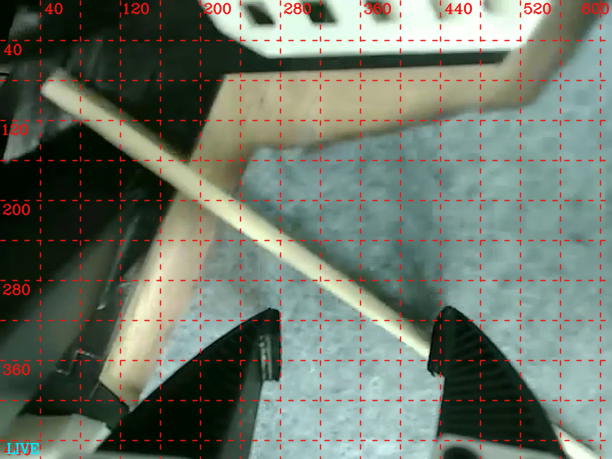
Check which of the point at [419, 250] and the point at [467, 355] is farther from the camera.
the point at [419, 250]

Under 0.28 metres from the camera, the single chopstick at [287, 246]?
yes

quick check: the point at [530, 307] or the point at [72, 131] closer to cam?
the point at [72, 131]

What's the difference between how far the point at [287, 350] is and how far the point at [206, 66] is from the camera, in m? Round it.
0.04 metres

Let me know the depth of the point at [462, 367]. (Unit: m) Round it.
0.10 metres

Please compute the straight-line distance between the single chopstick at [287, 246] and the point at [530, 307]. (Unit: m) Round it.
0.08 metres

